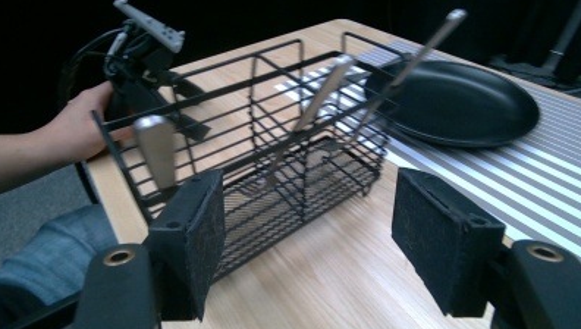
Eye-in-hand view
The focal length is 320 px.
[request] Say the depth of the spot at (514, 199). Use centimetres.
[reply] Maybe 32.1 centimetres.
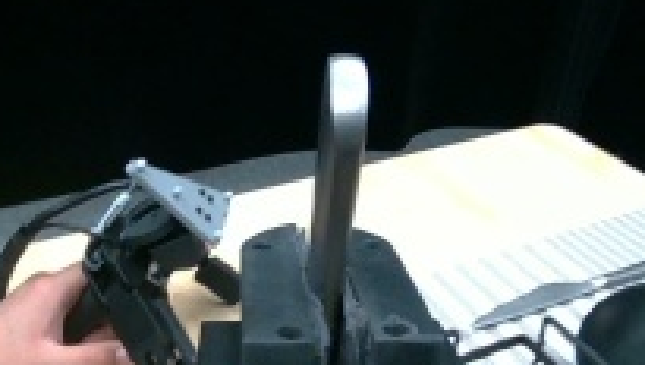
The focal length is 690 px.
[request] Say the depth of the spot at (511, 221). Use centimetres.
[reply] Maybe 61.7 centimetres.
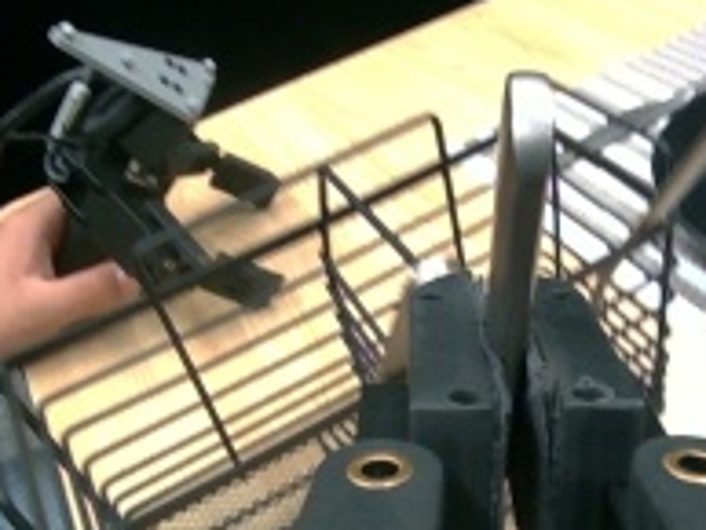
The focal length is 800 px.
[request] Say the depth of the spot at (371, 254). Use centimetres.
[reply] Maybe 46.0 centimetres.
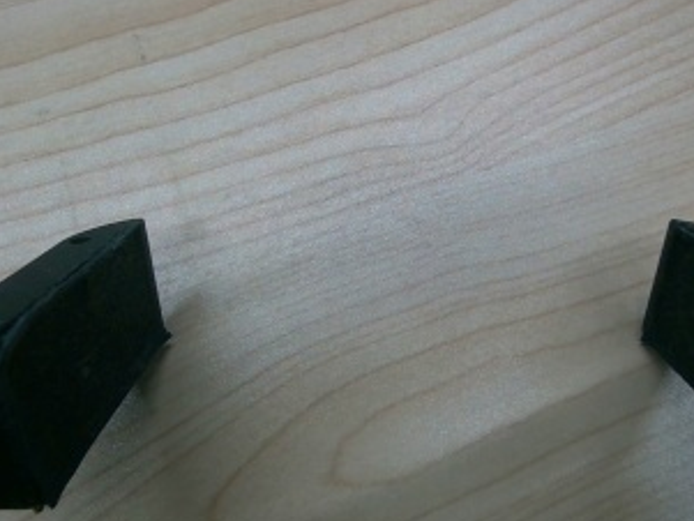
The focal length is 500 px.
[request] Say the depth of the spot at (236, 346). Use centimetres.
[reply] Maybe 10.2 centimetres.
